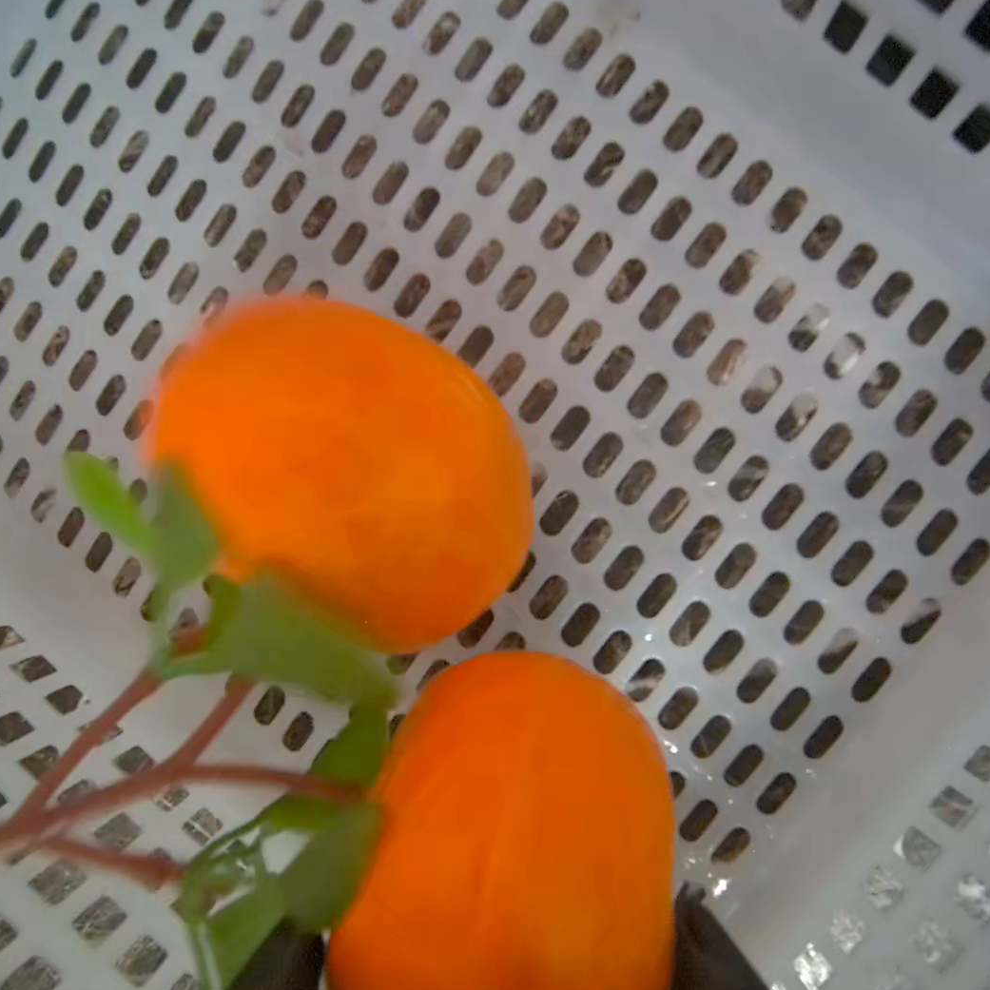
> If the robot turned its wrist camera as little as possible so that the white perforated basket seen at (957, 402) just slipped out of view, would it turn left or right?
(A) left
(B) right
A
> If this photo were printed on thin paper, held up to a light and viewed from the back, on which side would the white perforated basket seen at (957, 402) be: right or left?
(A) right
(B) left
B
